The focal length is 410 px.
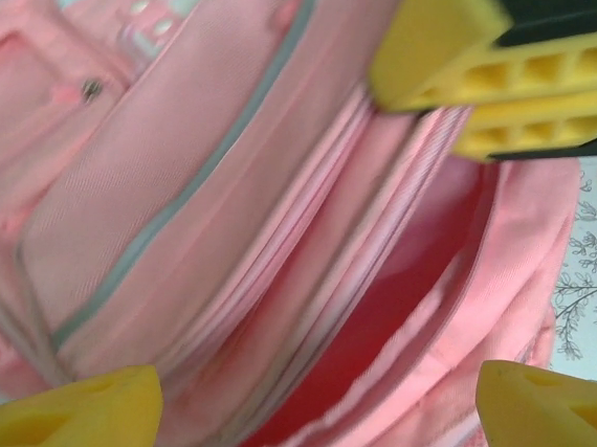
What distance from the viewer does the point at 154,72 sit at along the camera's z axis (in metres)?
0.225

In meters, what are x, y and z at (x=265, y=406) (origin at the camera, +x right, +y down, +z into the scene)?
(-0.011, 0.059, 0.131)

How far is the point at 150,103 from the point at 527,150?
0.180 metres

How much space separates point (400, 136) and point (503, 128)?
0.033 metres

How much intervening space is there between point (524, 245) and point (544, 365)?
76 mm

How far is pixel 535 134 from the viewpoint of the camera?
0.116 metres

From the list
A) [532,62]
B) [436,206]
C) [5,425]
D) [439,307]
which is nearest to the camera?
[5,425]

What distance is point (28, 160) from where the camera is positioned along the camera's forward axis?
23.1 centimetres

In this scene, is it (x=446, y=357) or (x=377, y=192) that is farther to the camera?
(x=446, y=357)

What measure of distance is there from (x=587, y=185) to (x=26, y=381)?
39.2 cm

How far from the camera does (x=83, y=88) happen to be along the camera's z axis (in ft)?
0.838

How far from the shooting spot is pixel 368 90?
118 mm

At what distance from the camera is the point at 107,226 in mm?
193

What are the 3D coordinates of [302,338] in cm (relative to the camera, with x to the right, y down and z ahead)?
(0.1, 3.5, 12.4)

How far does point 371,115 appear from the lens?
0.119 meters

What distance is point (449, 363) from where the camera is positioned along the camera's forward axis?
0.179m

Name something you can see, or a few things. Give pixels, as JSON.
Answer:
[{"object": "bag", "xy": [213, 190]}]
